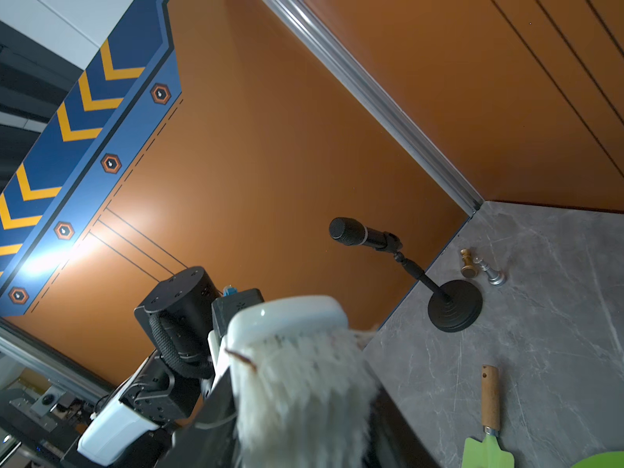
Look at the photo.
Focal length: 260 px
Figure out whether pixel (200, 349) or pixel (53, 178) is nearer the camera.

pixel (200, 349)

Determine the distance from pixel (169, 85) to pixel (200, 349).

61.0 cm

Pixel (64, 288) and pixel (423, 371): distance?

86.6 cm

